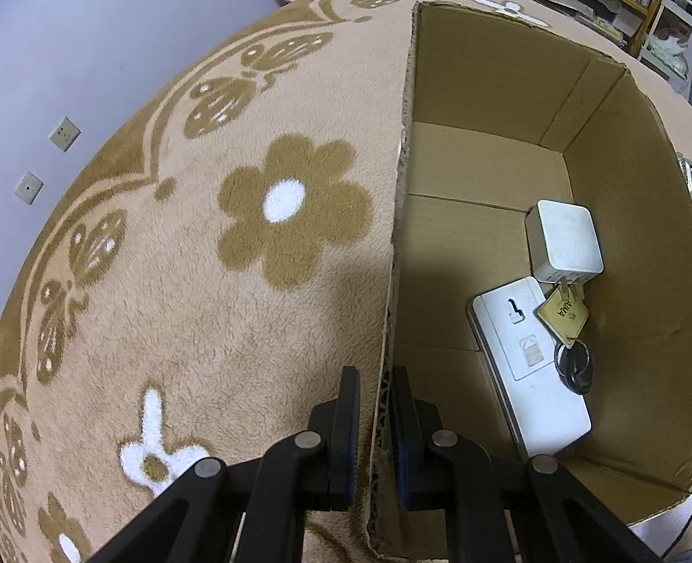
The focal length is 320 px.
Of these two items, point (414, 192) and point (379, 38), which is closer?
point (414, 192)

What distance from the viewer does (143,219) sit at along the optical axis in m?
0.240

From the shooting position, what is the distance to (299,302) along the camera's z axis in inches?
7.81

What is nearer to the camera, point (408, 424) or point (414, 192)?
point (408, 424)

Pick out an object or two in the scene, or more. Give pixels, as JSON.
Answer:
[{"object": "cardboard box wall", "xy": [384, 423]}]

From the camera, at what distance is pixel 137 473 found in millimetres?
173

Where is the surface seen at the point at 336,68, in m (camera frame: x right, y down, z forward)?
(-0.013, -0.207, 0.268)

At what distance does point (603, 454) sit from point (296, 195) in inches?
10.33

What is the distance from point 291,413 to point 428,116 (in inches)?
8.91

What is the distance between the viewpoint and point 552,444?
14.0cm

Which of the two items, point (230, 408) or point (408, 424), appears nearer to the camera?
point (408, 424)

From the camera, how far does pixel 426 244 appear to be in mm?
199

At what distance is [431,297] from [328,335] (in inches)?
2.55

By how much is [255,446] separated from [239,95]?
0.311m

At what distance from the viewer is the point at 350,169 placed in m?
0.225

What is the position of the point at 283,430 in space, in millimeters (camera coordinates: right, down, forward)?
(-39, 87, 176)

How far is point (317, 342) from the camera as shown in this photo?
19.0 cm

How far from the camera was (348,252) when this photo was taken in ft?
0.671
